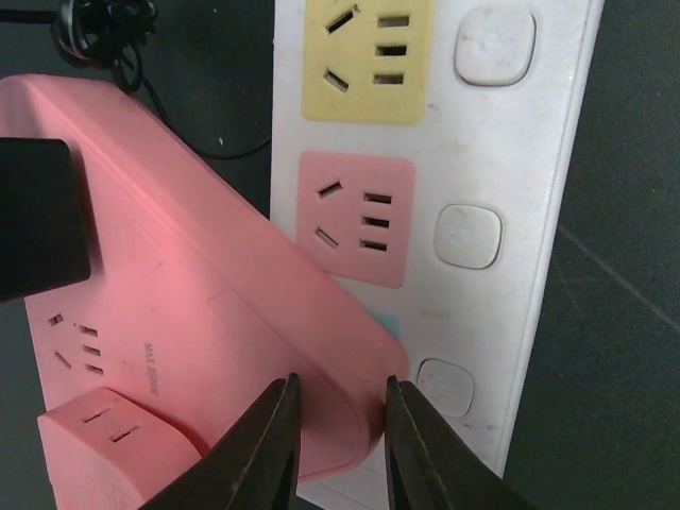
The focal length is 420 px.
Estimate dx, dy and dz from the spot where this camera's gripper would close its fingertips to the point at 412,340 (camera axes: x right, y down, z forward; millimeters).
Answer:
(17, -13, 6)

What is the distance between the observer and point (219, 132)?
0.489 ft

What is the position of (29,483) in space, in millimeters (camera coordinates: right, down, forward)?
(-219, 159, 290)

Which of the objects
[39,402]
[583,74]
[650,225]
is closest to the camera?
[583,74]

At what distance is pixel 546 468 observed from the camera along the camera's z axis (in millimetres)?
126

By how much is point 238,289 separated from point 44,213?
1.86 inches

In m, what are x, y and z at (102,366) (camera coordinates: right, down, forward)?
(-0.068, 0.031, 0.117)

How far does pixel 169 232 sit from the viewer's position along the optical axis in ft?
0.303

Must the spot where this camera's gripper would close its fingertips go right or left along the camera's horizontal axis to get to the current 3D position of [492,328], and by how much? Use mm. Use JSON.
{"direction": "right", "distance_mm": 33}

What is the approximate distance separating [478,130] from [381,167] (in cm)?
2.2

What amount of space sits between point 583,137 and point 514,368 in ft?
0.193

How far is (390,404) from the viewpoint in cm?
8.6

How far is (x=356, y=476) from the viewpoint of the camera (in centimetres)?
11.6

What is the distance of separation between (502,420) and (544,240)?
0.044 metres

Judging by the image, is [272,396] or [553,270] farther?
[553,270]

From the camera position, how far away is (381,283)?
102 millimetres

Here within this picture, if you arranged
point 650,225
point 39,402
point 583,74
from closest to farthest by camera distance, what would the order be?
point 583,74, point 650,225, point 39,402

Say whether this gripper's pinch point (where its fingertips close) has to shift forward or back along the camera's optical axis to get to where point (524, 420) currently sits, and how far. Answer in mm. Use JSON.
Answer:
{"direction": "forward", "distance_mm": 29}

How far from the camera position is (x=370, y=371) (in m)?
0.090

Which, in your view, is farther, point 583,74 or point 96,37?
point 96,37

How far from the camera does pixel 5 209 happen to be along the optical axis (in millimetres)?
86

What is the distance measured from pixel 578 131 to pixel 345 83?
0.192ft

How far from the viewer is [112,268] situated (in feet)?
0.340

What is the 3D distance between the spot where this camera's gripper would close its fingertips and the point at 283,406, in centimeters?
2.1

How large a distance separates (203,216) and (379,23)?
0.058 meters

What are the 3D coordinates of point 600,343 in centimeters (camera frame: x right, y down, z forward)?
(7.0, 2.3, 11.1)

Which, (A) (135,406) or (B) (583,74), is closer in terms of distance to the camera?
(B) (583,74)
